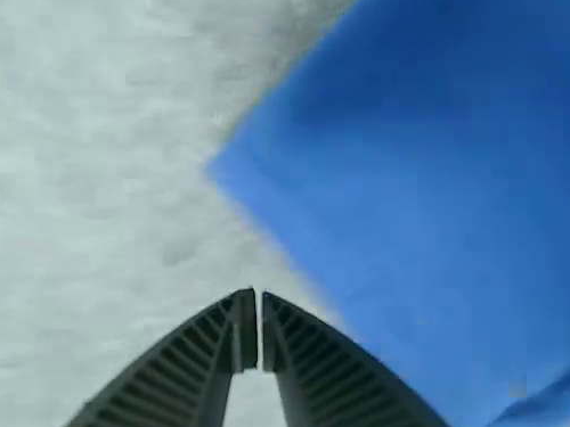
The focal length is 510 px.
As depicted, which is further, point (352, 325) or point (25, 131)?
point (25, 131)

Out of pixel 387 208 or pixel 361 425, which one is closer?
pixel 361 425

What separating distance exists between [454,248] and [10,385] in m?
0.234

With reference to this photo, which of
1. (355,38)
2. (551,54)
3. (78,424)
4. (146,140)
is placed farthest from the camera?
(146,140)

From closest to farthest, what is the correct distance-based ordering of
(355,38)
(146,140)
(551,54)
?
(551,54) < (355,38) < (146,140)

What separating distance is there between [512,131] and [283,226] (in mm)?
91

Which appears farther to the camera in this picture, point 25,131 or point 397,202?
point 25,131

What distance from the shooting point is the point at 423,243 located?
0.190m

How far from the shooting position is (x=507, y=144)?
0.580 feet

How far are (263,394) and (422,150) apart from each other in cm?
12.1

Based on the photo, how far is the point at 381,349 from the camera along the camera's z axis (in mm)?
200

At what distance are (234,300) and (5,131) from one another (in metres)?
0.187

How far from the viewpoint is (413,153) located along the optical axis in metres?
0.188

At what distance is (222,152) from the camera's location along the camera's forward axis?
21.4 cm

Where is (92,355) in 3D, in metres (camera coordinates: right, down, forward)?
(-0.093, 0.069, 0.250)

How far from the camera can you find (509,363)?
185mm

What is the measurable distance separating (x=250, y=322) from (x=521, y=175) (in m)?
0.111

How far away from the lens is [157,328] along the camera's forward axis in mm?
236

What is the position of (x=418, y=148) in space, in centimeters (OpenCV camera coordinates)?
(4.9, -2.4, 18.7)

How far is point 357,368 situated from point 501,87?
0.121 metres

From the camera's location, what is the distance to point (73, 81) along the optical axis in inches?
9.26

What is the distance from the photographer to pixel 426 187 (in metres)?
0.188

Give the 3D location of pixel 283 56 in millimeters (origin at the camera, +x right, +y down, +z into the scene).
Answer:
(-1, -61, 200)
